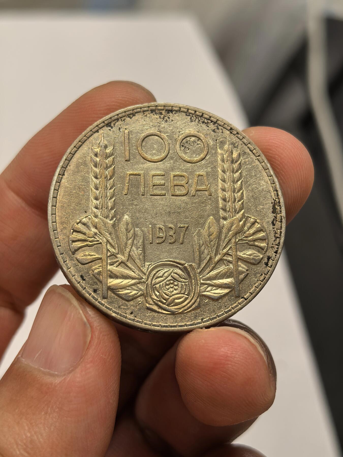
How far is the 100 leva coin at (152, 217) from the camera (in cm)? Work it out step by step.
Edges: (47, 217), (285, 217)
Physical size ≈ 3.4 cm
Apparent size = 285 - 47 = 238 px
Focal length ≈ 710 px
Depth = focal length * physical size / apparent size = 710 * 3.4 / 238 = 10.1 cm
